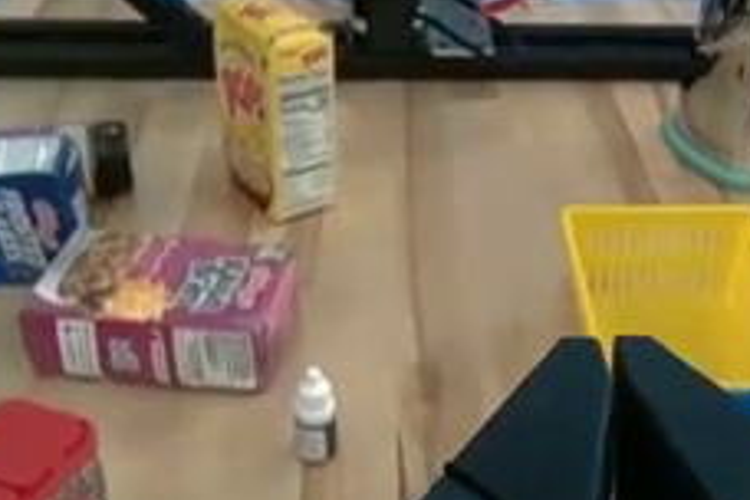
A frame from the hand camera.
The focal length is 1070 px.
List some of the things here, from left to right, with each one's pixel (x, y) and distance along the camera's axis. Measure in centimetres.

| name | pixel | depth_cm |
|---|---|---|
| purple snack box | [166, 310] | 51.6 |
| small white dropper bottle | [314, 422] | 48.0 |

